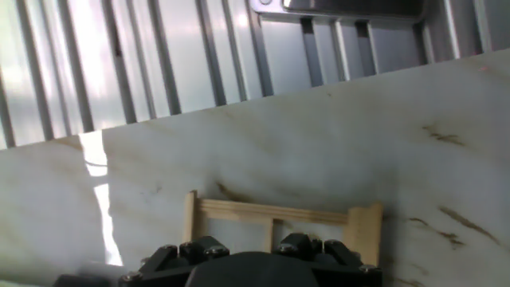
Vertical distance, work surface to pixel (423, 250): 0.0 centimeters
